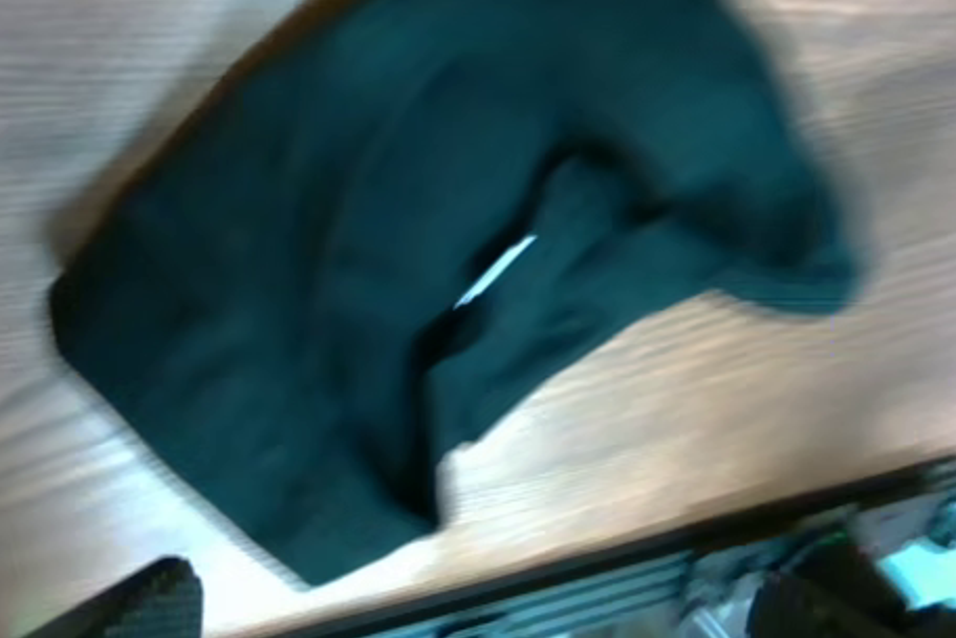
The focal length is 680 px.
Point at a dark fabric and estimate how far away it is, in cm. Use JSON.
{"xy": [504, 108], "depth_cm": 23.3}
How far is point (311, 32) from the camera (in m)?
0.21
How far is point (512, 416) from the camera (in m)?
0.35
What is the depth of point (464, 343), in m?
0.26
